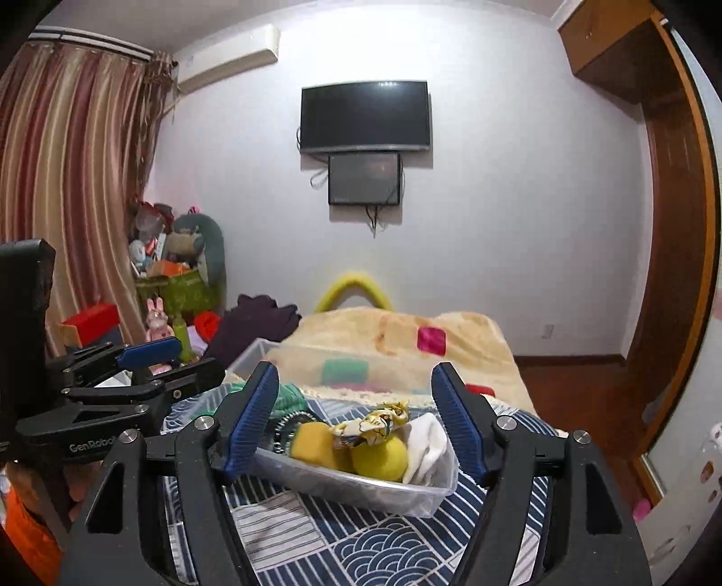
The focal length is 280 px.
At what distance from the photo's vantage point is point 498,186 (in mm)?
1336

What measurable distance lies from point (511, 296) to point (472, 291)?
0.267 metres

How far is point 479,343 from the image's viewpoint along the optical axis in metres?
0.765

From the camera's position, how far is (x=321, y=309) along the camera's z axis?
174.3cm

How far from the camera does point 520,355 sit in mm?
1614

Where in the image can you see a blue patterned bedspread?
(375,550)

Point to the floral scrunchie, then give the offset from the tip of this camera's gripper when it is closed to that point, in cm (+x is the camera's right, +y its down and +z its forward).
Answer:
[370, 424], offset (1.1, 5.3, 5.6)

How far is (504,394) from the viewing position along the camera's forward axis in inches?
23.07

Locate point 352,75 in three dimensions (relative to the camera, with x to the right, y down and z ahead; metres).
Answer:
(-0.004, -1.343, 1.275)

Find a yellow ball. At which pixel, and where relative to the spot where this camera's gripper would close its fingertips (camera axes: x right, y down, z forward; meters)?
(379, 458), offset (0.020, 0.087, 0.064)

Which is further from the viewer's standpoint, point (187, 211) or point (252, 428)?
point (187, 211)

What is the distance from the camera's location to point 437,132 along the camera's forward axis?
4.303 ft

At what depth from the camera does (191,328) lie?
1169 millimetres

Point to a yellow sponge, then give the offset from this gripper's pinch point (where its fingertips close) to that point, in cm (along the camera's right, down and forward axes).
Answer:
(314,444), offset (-3.2, 7.8, 7.0)

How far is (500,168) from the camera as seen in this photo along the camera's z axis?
51.17 inches

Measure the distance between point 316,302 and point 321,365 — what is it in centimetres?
142.7

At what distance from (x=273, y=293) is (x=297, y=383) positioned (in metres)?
1.498

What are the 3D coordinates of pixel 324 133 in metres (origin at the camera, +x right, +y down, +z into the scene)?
(-0.160, -0.930, 1.363)

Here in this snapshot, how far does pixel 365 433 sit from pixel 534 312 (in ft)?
5.749

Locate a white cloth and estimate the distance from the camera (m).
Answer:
(427, 440), 0.216 m

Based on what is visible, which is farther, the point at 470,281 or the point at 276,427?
the point at 470,281

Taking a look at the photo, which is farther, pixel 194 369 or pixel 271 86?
pixel 271 86
